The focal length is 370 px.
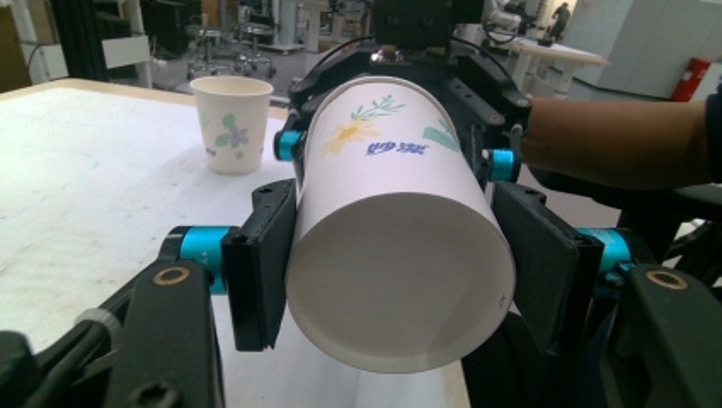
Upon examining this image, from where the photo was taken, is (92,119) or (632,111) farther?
(92,119)

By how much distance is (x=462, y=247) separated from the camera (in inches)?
3.16

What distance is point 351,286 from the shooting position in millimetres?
83

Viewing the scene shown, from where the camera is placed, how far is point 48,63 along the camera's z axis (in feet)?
5.69

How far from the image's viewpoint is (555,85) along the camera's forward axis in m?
2.87

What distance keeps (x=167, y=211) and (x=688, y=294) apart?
312 mm

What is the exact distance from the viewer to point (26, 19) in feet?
5.44

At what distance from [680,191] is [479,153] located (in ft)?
1.14

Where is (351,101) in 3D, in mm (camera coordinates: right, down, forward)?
(-3, -35, 127)

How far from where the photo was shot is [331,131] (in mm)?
114

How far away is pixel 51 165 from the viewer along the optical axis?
0.33 m

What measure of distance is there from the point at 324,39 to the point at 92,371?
3439 mm

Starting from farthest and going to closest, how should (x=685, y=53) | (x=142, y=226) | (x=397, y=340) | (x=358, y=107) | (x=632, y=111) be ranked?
(x=685, y=53), (x=632, y=111), (x=142, y=226), (x=358, y=107), (x=397, y=340)

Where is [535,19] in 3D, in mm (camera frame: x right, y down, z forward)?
(1396, -1480, 2939)

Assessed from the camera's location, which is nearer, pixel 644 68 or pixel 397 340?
pixel 397 340

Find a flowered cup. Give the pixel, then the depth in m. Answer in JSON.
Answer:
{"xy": [230, 124], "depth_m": 0.330}

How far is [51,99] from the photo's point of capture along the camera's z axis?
47.4cm
